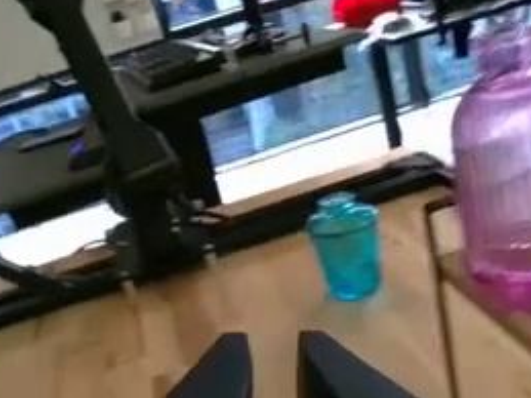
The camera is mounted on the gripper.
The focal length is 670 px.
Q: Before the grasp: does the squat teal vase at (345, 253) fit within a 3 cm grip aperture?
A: No
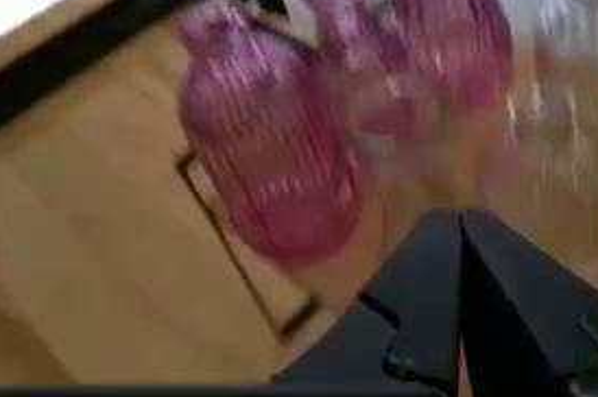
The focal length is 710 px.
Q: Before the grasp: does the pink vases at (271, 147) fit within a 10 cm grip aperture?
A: Yes
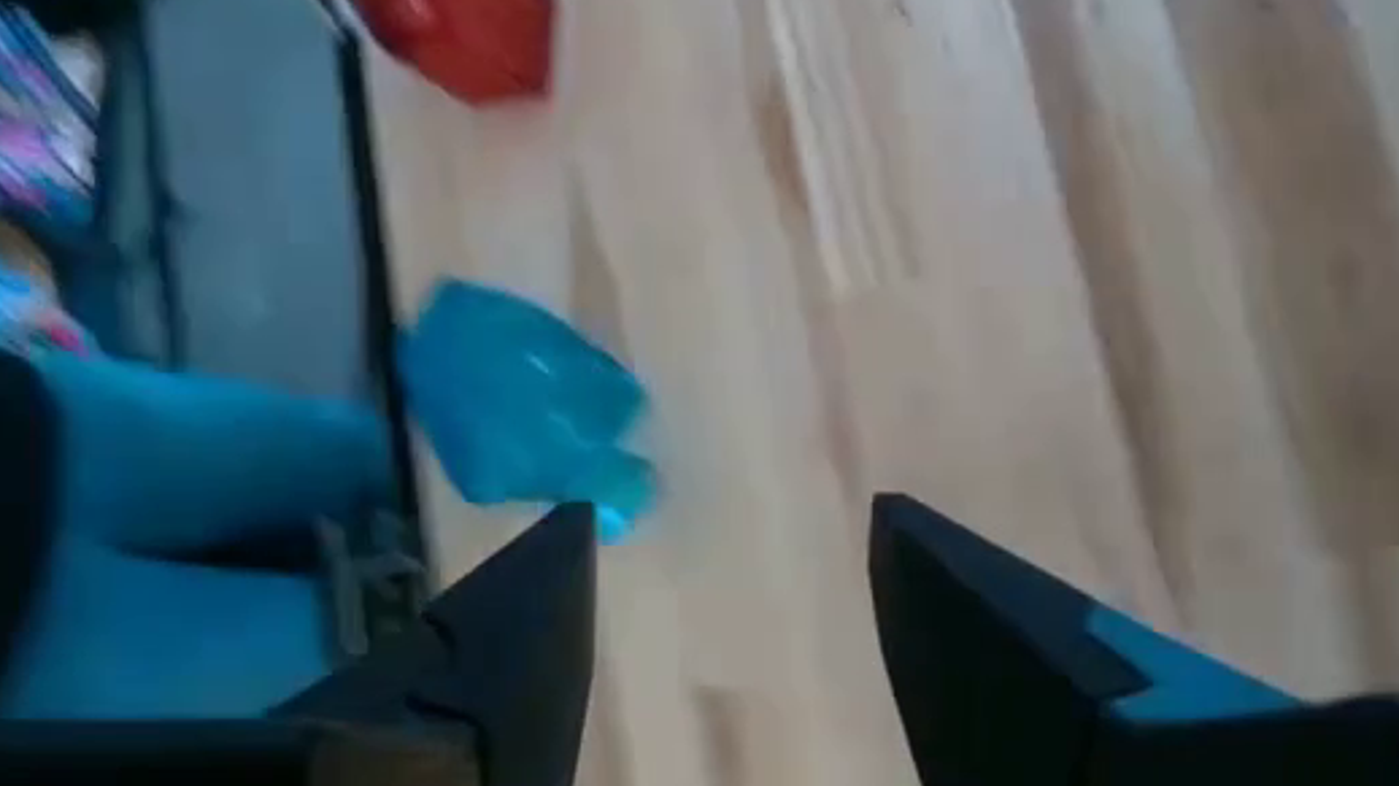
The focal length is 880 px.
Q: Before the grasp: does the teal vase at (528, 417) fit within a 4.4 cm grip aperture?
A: No
